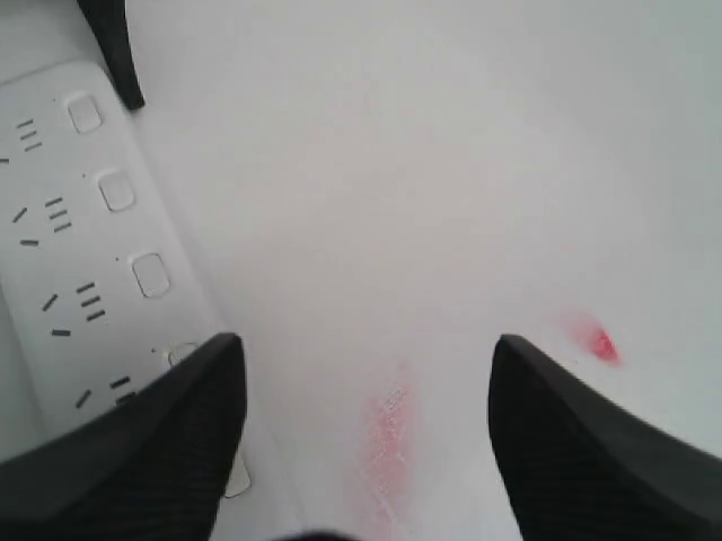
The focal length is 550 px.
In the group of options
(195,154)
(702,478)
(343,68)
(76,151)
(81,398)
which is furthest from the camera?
(343,68)

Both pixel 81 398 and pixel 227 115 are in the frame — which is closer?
pixel 81 398

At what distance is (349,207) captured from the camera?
271 millimetres

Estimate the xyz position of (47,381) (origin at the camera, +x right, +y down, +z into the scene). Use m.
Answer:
(-0.119, 0.051, 0.214)

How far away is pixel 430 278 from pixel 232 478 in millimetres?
120

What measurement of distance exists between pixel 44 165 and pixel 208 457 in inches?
7.68

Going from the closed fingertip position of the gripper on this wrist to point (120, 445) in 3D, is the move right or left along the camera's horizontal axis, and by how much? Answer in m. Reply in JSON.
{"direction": "left", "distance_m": 0.032}

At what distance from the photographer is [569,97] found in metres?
0.296

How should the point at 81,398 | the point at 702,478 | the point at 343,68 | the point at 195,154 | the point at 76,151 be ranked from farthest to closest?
1. the point at 343,68
2. the point at 195,154
3. the point at 76,151
4. the point at 81,398
5. the point at 702,478

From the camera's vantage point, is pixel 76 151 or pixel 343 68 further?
pixel 343 68

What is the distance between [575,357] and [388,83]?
0.165 m

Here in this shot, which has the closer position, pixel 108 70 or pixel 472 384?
pixel 472 384

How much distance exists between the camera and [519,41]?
0.307m

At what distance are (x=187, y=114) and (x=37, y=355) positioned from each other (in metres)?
0.133

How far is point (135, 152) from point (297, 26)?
0.380ft

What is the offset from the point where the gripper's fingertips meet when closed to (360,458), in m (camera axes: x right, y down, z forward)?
(-0.001, 0.055, 0.115)

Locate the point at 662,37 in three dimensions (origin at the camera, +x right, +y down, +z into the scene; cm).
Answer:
(16.7, -11.6, 31.0)

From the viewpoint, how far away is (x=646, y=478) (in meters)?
0.064

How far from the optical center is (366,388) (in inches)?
9.61

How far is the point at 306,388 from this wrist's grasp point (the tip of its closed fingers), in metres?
0.128

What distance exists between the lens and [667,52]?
1.008 feet

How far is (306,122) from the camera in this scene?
0.937 feet

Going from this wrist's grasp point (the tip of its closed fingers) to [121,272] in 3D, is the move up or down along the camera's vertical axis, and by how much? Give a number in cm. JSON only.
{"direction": "up", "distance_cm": 2.3}

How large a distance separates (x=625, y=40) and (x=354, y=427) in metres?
0.252

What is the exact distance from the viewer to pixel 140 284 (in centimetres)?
22.8

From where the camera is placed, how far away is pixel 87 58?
0.959 ft

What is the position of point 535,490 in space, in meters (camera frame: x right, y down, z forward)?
(0.030, 0.042, 0.095)
